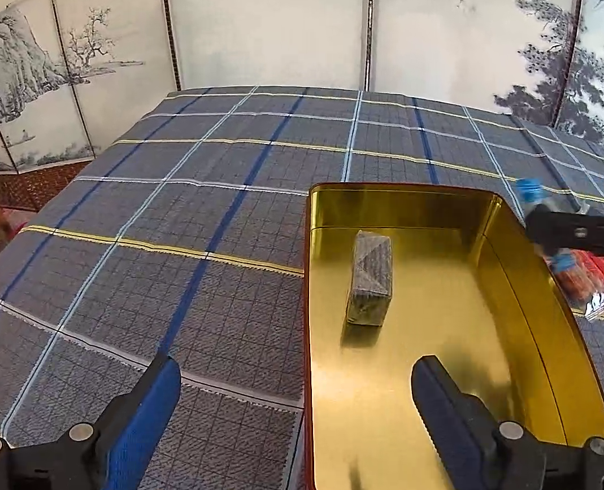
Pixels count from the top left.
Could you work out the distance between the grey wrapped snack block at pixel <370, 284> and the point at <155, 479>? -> Going straight from the grey wrapped snack block at pixel <370, 284> to the point at <155, 479> covers 17.8 cm.
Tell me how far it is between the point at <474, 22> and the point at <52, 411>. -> The point at <474, 22> and the point at <52, 411> are 93.0 cm apart.
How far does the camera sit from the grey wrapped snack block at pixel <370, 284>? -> From the lens, the grey wrapped snack block at pixel <370, 284> is about 21.5 cm away.
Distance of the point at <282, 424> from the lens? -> The camera is separated from the point at <282, 424> by 18.4 cm.
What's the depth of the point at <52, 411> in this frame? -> Measured from the camera, the point at <52, 411> is 17.6 cm away.
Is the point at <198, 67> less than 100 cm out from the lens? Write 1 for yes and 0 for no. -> 1
